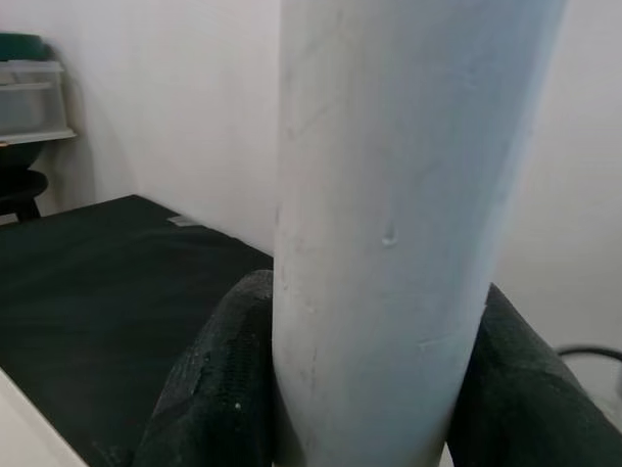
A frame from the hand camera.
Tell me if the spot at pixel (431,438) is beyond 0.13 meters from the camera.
No.
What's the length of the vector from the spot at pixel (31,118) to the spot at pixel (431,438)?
I get 1.12 meters.
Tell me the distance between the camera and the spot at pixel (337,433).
Its depth is about 0.06 meters.
